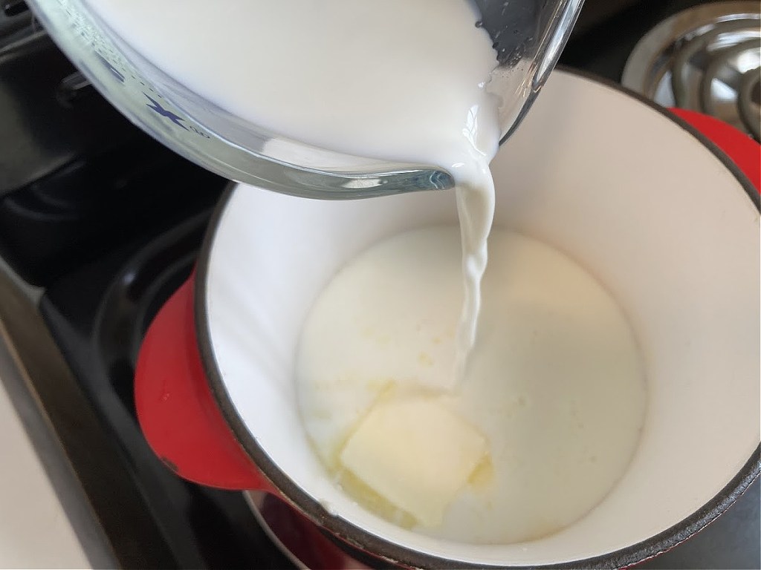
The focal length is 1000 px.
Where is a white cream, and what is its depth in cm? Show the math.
Position in the image: (507, 387)
Edges: (318, 303), (632, 448)
Size in the image = sqrt((632 - 318)^2 + (448 - 303)^2) = 346 px
Actual size: about 15.4 cm
Depth = focal length * actual size / size in the image = 1000 * 15.4 / 346 = 44.5 cm
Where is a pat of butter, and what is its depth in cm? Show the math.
Position in the image: (415, 454)
Edges: (349, 439), (474, 468)
Size in the image = sqrt((474 - 349)^2 + (468 - 439)^2) = 128 px
Actual size: about 5.4 cm
Depth = focal length * actual size / size in the image = 1000 * 5.4 / 128 = 42.2 cm
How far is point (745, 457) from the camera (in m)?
0.339
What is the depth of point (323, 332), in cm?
45.6
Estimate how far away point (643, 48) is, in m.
0.491
